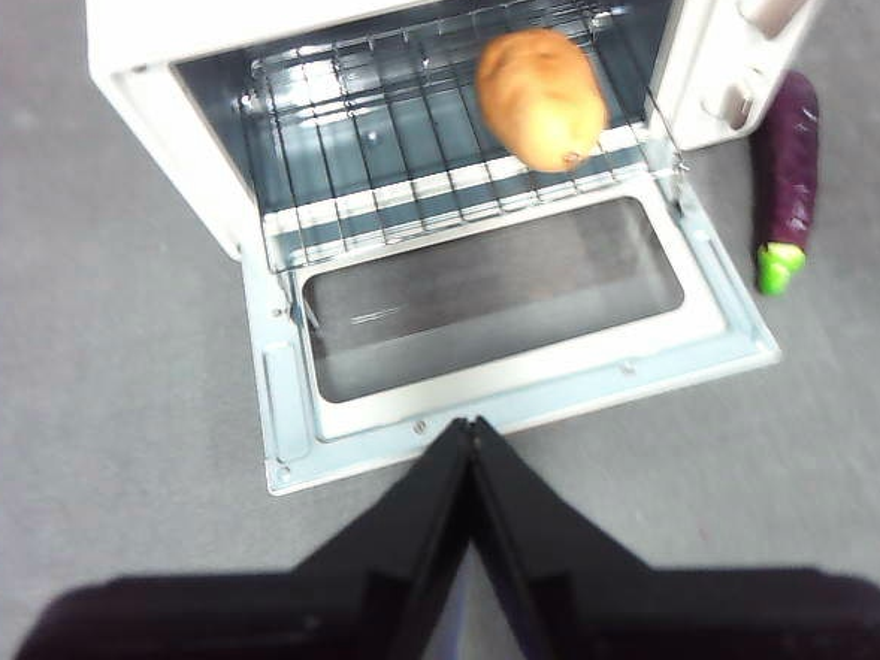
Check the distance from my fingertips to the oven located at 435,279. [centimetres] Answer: 34.4
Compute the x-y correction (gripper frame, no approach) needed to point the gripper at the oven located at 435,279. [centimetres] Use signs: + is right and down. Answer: [-2.4, 7.7]
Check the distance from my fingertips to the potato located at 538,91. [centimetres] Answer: 27.4
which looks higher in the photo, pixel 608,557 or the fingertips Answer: the fingertips
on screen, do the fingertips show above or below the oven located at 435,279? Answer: below
